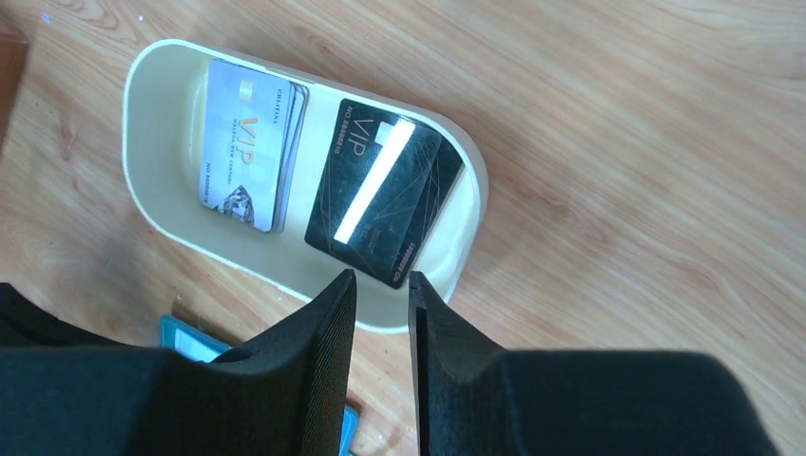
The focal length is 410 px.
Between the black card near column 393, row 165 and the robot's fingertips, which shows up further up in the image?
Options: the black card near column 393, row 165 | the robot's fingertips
the black card near column 393, row 165
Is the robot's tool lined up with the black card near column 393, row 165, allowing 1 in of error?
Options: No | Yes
Yes
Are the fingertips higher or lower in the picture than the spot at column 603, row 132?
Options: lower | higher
lower
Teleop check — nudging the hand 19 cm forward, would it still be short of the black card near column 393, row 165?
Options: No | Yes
No
